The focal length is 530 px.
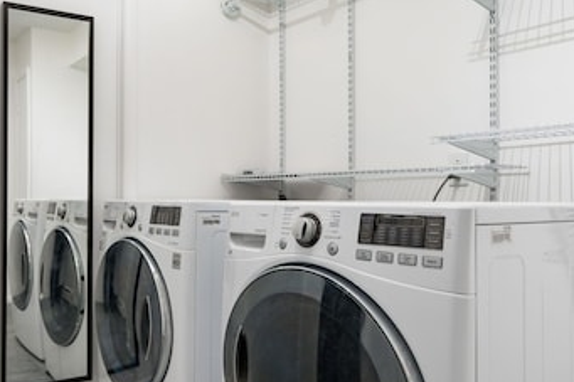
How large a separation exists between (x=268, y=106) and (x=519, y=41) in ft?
4.63

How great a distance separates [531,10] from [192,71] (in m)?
1.56

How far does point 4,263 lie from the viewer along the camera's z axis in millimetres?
2206

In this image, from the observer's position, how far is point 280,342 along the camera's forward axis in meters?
1.39

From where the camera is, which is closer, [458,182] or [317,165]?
[458,182]

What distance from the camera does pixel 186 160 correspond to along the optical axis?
2730 millimetres

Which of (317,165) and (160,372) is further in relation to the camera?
(317,165)

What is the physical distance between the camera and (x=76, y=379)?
7.74 feet

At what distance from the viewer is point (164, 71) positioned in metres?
2.67

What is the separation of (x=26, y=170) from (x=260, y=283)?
141 centimetres

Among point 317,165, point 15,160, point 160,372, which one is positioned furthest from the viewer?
point 317,165

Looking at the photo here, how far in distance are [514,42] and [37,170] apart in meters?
1.98

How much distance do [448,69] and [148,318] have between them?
1.50 metres

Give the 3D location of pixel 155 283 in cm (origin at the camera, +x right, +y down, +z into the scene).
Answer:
(-48, 34, 189)

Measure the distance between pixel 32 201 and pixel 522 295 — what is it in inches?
78.0

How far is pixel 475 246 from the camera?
3.51ft

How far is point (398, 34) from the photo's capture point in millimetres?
2361

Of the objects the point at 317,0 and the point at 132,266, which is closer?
the point at 132,266

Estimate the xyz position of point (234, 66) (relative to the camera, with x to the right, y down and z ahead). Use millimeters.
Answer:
(-299, -688, 2930)

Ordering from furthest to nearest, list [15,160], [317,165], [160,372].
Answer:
[317,165], [15,160], [160,372]

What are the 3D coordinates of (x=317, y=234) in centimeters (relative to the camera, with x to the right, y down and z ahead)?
(7, 11, 131)

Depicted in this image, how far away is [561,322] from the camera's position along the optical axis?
1.28m

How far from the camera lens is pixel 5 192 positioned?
2.20m
